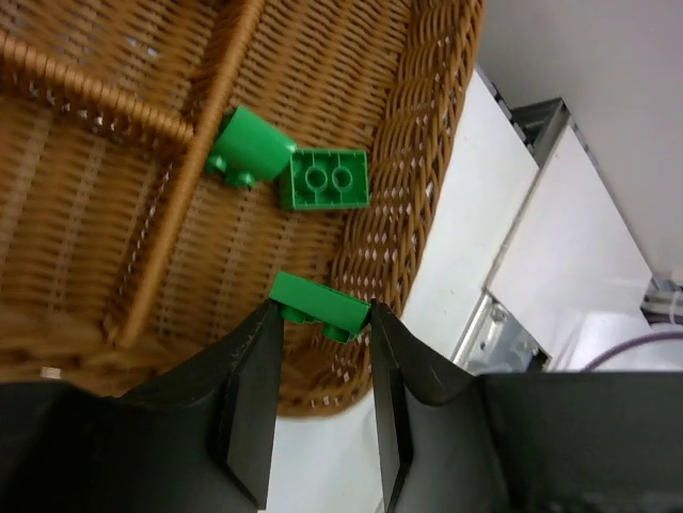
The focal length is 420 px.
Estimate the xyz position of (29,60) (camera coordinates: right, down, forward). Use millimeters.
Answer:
(-103, -64, 136)

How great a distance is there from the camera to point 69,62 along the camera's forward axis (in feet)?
0.601

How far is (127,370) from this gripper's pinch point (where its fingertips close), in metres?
0.079

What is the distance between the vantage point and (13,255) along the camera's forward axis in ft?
0.581

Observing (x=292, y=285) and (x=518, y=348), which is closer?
(x=292, y=285)

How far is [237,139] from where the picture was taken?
182 mm

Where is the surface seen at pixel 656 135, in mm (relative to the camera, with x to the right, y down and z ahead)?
(285, -111, 379)

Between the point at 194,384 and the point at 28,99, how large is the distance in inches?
6.59

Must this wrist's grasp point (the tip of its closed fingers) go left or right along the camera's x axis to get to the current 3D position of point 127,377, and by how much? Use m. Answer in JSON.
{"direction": "left", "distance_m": 0.075}

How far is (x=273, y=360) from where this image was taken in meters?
0.121

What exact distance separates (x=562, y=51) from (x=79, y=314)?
1.321 feet

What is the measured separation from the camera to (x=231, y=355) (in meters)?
0.093

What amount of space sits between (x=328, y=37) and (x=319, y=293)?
7.48 inches

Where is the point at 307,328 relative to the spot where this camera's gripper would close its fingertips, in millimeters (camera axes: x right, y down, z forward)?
(-16, 25, 103)

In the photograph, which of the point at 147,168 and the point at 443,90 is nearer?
the point at 147,168

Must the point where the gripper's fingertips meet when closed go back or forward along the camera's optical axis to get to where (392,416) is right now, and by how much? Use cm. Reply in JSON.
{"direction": "back", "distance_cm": 6.9}

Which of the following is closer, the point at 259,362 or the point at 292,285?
the point at 259,362

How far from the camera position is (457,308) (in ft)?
1.130

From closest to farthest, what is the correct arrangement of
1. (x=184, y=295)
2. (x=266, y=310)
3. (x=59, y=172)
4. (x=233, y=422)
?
(x=233, y=422)
(x=266, y=310)
(x=59, y=172)
(x=184, y=295)

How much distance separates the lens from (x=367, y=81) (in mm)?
271

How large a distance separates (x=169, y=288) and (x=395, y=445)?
170mm

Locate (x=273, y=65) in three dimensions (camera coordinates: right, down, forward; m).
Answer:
(-0.041, -0.109, 0.237)

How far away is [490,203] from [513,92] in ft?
0.449

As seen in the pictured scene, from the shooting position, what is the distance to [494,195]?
0.363m

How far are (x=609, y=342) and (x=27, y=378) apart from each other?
1.809 ft

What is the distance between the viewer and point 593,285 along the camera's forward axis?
461 millimetres

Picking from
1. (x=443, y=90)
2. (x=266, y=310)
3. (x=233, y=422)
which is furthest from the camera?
(x=443, y=90)
